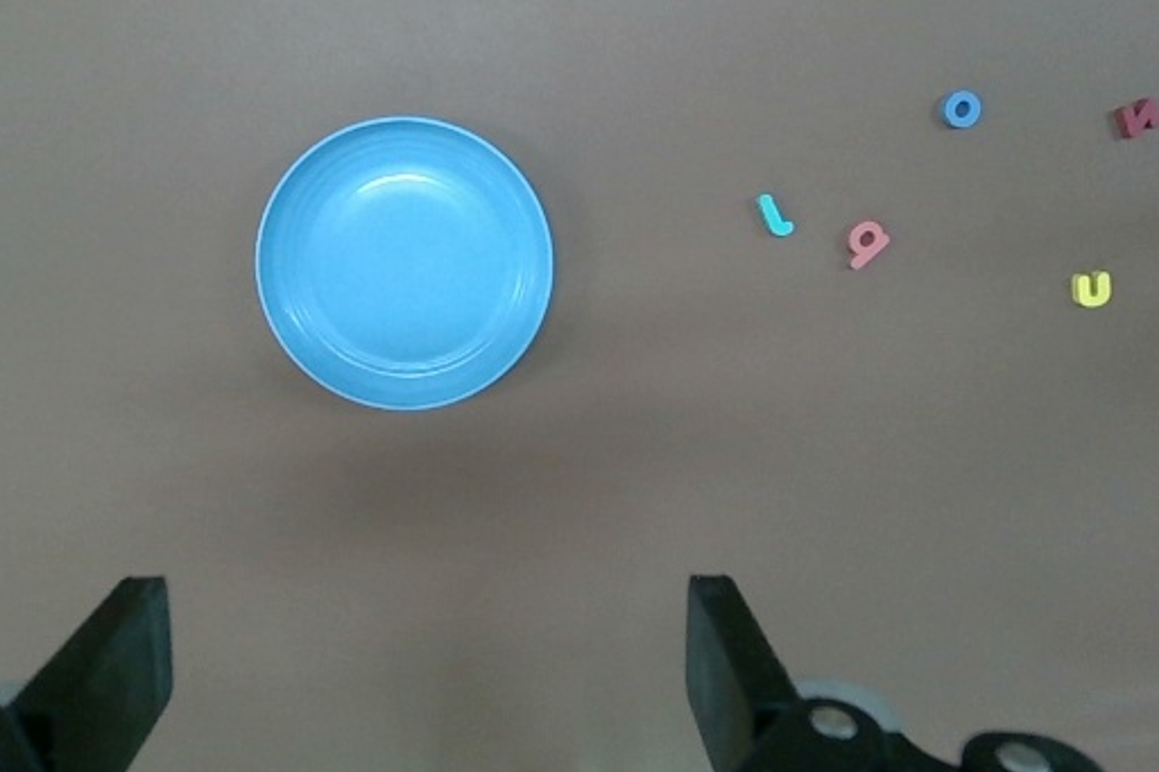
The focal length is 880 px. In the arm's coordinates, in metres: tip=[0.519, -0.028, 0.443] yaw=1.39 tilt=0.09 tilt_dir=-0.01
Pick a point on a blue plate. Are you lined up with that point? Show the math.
Blue plate: at (401, 259)
Where the gripper would land: (461, 238)
Error right in the image: about -0.041 m
Error up in the image: about -0.014 m
Image right, in the arm's axes = (cos(yaw), sin(yaw)) = (cos(1.39), sin(1.39)) = (0.180, 0.984)
Image up, in the arm's axes = (-sin(yaw), cos(yaw)) = (-0.984, 0.180)
Move = error right * image right + error up * image up = -0.041 * (0.180, 0.984) + (-0.014) * (-0.984, 0.180) = (0.006, -0.043) m
Goal = tip + move = (0.519, -0.028) + (0.006, -0.043) = (0.525, -0.071) m
Distance to move = sqrt(0.006^2 + (-0.043)^2) = 0.043 m
Lined up (within 0.02 m)? 0.043 >= 0.02, so no
